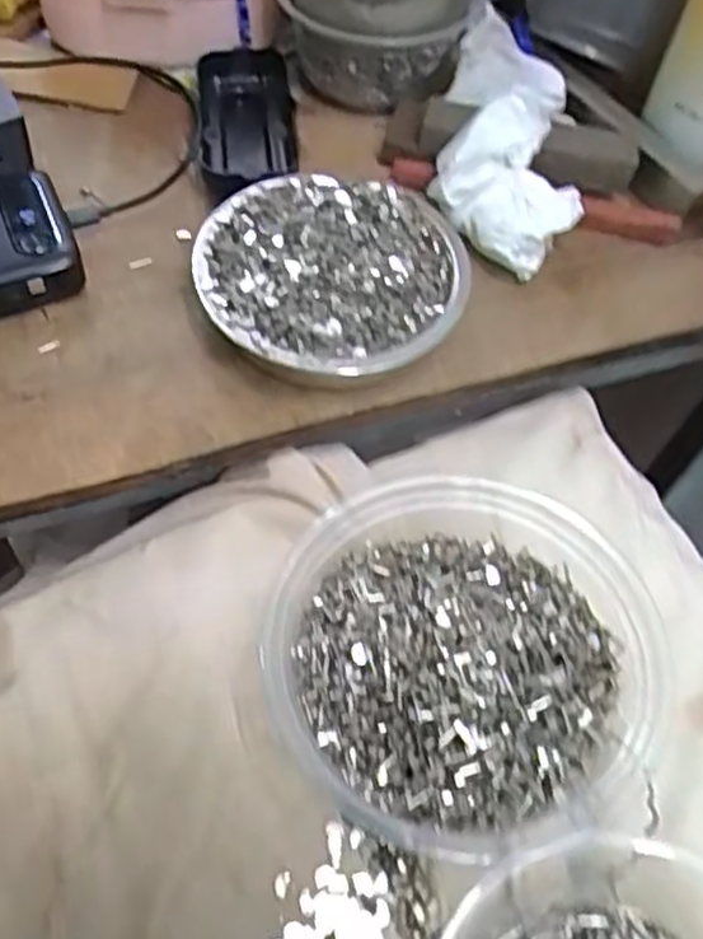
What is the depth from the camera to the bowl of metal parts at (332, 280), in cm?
39.5
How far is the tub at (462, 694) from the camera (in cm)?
31.2
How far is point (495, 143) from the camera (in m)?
0.42
